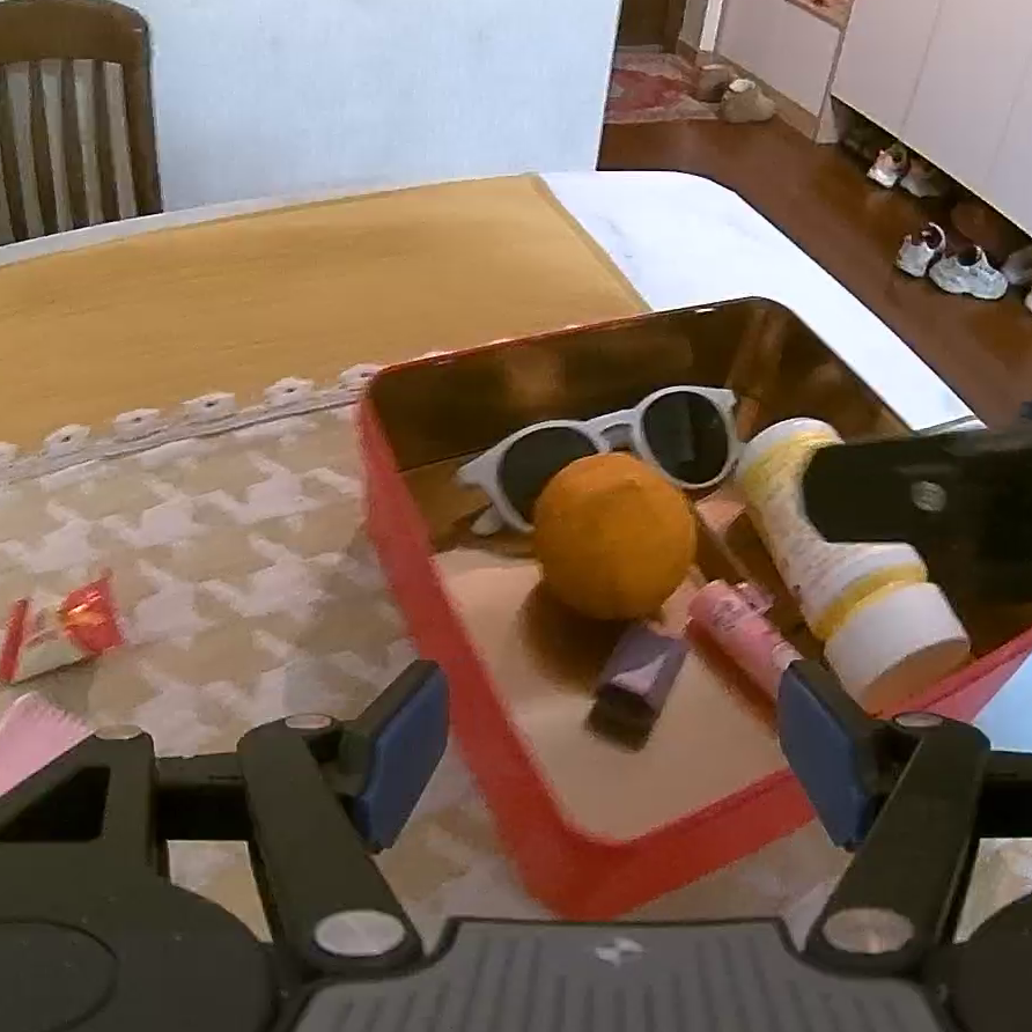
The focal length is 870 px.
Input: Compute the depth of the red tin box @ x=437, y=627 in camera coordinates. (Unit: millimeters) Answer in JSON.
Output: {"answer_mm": 242}
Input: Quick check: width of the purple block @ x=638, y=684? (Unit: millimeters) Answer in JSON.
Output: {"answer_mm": 23}
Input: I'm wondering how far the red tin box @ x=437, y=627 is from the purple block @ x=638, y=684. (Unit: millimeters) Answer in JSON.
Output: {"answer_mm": 62}
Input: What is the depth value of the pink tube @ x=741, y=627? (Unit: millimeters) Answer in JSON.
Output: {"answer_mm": 282}
